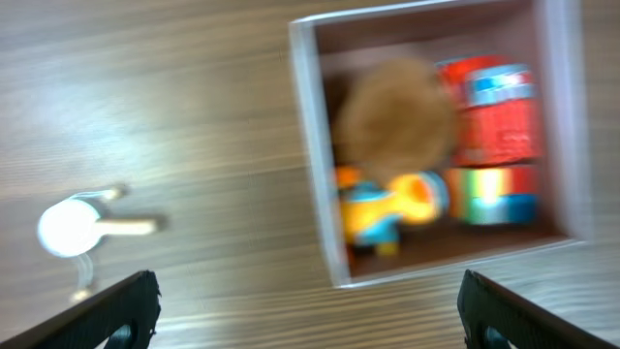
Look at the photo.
> in the image, relative to the wooden handle, is the brown plush left or right?
right
> In the frame, which way do you look from the wooden handle to find the brown plush: down or up?
up
